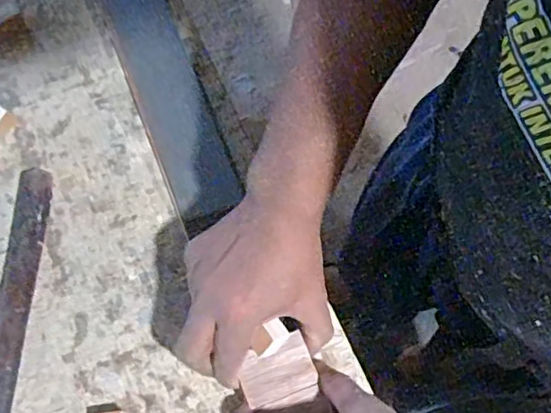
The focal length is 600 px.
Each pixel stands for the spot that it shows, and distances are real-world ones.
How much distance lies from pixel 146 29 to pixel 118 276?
0.251m

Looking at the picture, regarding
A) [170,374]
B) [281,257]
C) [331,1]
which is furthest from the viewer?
[170,374]

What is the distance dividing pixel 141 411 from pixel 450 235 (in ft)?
0.935

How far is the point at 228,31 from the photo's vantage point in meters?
1.614

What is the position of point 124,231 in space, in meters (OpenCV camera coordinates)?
(-0.131, 0.023, 0.524)

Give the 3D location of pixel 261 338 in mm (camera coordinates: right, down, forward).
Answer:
(-10, 95, 424)

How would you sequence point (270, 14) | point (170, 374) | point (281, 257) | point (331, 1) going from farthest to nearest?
point (270, 14) → point (170, 374) → point (281, 257) → point (331, 1)

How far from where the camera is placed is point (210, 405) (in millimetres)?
468

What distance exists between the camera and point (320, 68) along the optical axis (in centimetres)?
37.8

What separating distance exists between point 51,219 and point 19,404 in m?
0.155

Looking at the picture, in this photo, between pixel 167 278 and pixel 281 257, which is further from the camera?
pixel 167 278

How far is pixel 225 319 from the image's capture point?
410 millimetres

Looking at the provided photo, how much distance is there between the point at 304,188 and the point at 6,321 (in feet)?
0.866

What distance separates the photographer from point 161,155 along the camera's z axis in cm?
55.0

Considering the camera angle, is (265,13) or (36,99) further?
(265,13)

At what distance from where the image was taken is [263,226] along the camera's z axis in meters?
0.414

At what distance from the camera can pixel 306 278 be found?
427 millimetres

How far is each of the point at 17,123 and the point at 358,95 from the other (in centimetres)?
33.6

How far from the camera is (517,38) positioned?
0.798 ft

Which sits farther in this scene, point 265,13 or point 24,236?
point 265,13

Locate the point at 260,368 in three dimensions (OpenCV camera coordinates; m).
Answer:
(-0.012, 0.125, 0.453)

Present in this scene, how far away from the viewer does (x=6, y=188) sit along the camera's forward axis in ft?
1.758

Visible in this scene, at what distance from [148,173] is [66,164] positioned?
0.074 metres
